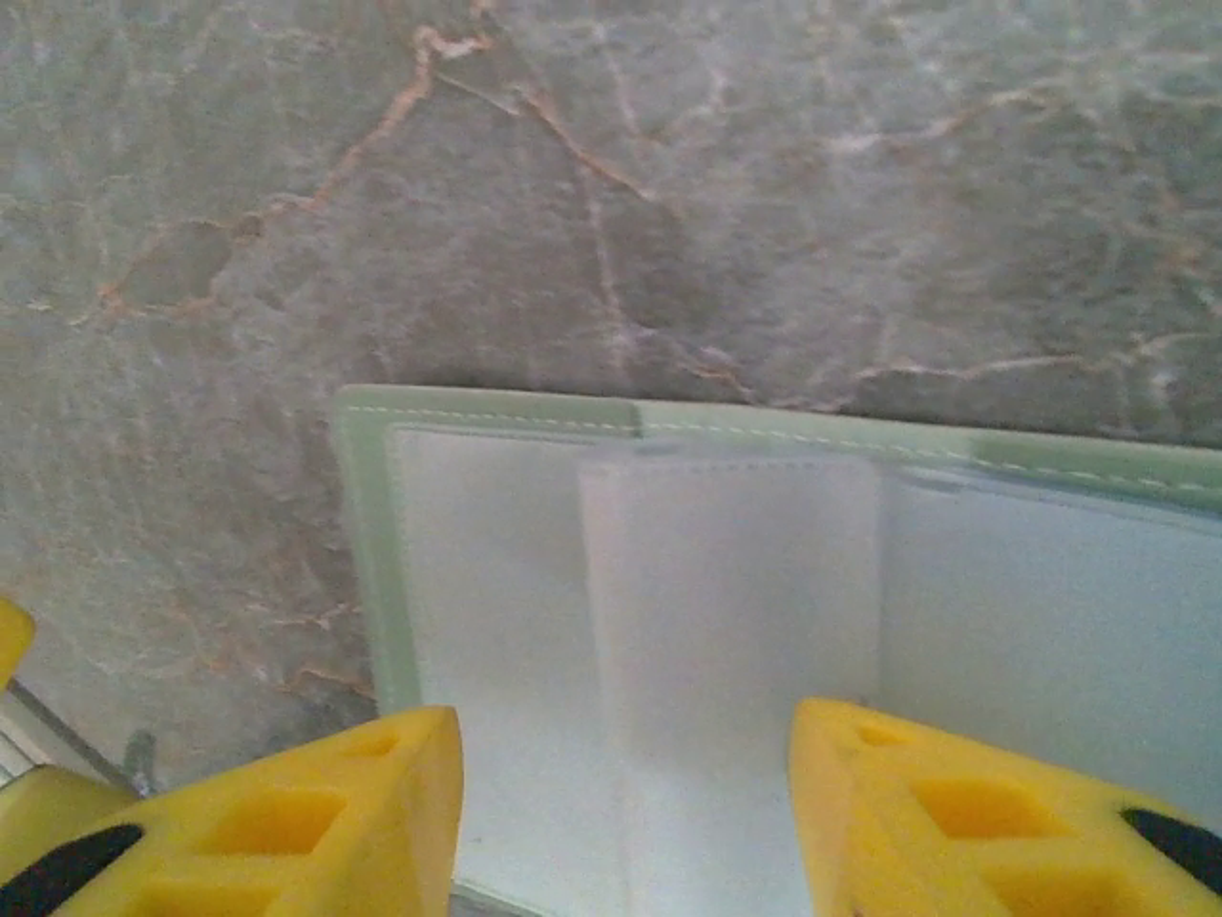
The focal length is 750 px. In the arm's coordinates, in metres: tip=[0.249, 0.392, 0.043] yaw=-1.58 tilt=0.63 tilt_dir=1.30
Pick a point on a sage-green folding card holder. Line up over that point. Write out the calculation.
Sage-green folding card holder: pixel (617, 577)
Going straight down, the gripper lands at: (694, 665)
Offset right in the image ≈ -0.014 m
Offset up in the image ≈ 0.009 m
Image right, in the arm's axes = (cos(yaw), sin(yaw)) = (cos(-1.58), sin(-1.58)) = (-0.009, -1.000)
Image up, in the arm's axes = (-sin(yaw), cos(yaw)) = (1.000, -0.009)
Move = offset right × image right + offset up × image up = -0.014 × (-0.009, -1.000) + 0.009 × (1.000, -0.009) = (0.009, 0.014) m
Target = tip + move = (0.249, 0.392) + (0.009, 0.014) = (0.258, 0.406) m
Distance to move = √(0.009² + 0.014²) = 0.017 m
Lined up to begin with (within 0.02 m)? 0.017 < 0.02, so yes
